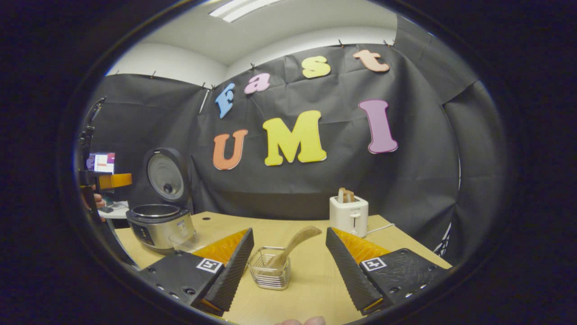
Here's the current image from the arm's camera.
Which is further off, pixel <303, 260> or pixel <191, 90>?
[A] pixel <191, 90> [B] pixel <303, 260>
A
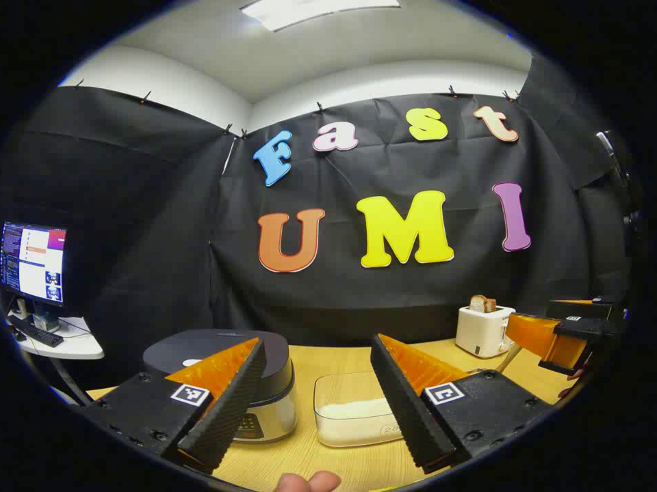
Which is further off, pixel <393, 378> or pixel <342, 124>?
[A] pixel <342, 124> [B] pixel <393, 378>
A
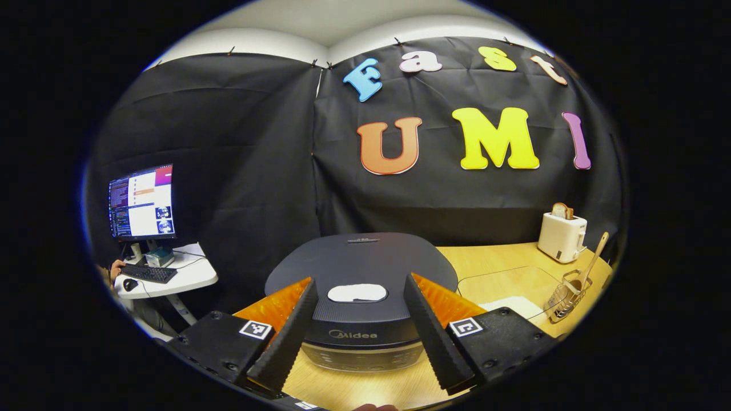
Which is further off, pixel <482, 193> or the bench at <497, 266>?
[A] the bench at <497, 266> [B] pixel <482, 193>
B
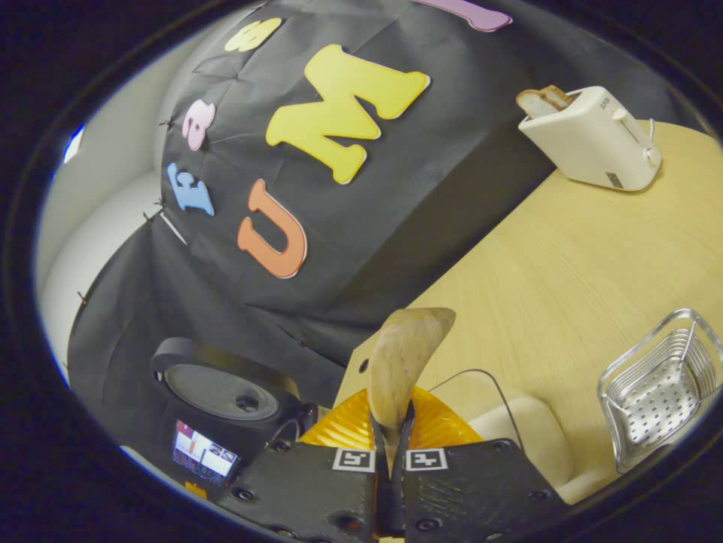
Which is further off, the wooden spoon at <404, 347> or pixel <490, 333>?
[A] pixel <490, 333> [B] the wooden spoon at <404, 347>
A
